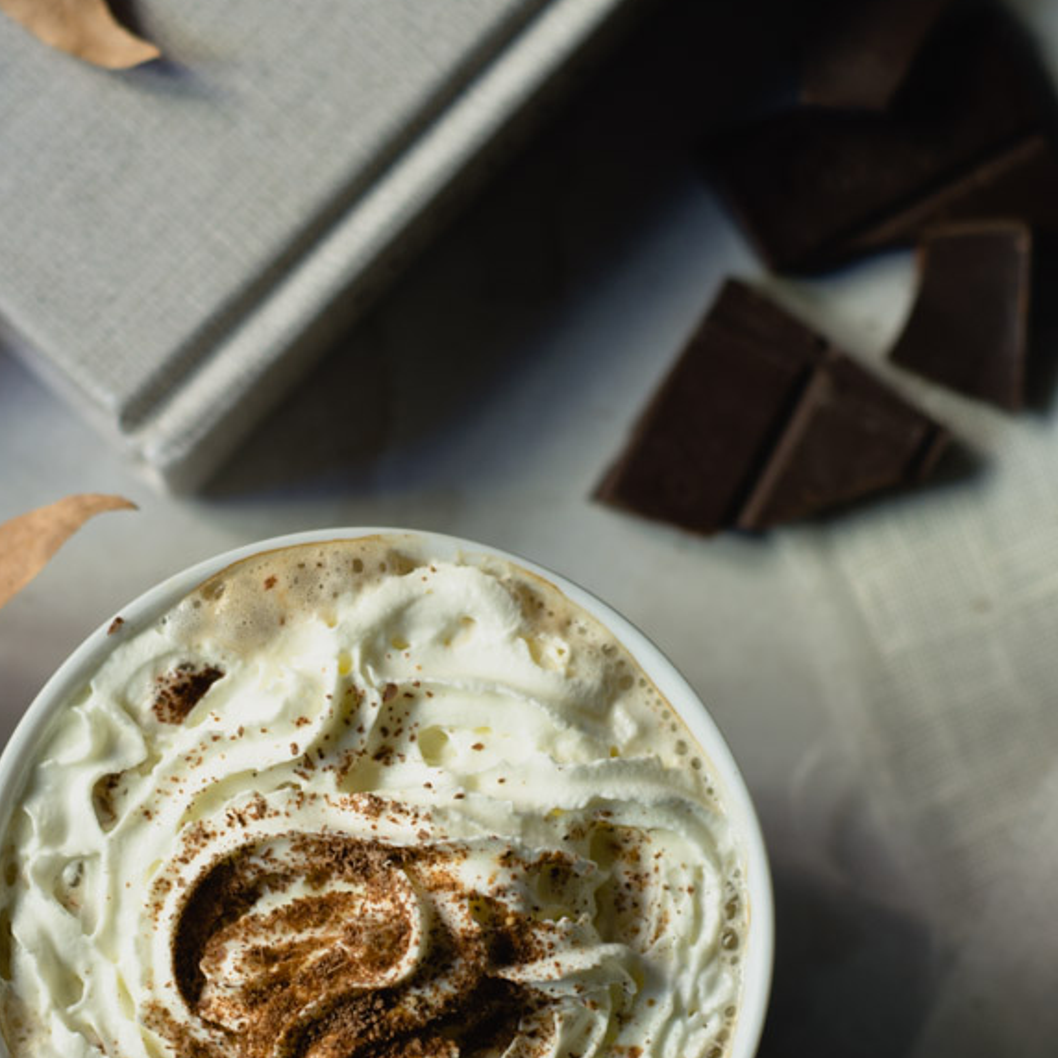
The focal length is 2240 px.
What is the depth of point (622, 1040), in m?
0.244
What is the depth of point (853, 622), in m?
0.319
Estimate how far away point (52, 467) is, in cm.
32.0
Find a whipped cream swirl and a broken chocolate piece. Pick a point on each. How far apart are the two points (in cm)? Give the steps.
Whipped cream swirl: pixel (370, 927), depth ≈ 24.0 cm
Broken chocolate piece: pixel (762, 428), depth ≈ 31.0 cm
Gap across the image ≈ 8.5 cm
Depth gap = 31.0 − 24.0 = 7.0 cm
Distance = √(gap across the image² + depth gap²) = √(8.5² + 7.0²) = 11.0 cm
